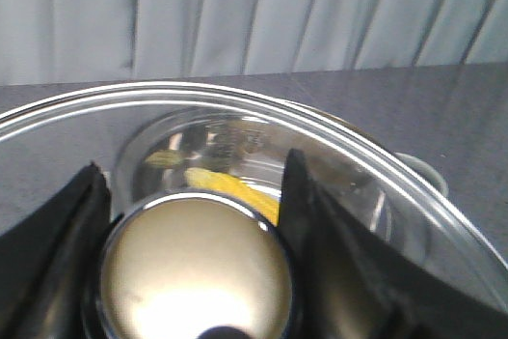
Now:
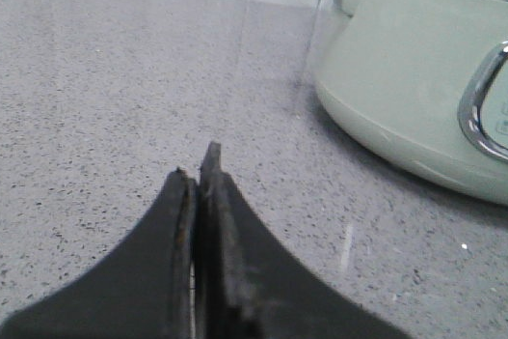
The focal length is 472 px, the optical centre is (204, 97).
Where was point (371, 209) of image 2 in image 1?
out of view
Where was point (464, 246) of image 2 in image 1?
out of view
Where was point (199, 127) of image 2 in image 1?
out of view
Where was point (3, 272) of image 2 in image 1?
out of view
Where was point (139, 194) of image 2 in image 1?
out of view
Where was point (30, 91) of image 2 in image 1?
out of view
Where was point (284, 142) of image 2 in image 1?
out of view
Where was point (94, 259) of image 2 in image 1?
out of view
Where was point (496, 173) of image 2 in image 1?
out of view
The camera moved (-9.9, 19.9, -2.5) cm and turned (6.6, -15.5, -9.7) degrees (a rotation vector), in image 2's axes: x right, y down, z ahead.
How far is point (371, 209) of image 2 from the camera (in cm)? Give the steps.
In image 1: out of view, so can't triangulate
Depth: about 28.8 cm
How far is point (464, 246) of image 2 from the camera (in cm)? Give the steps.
In image 1: out of view, so can't triangulate
Depth: about 26.7 cm
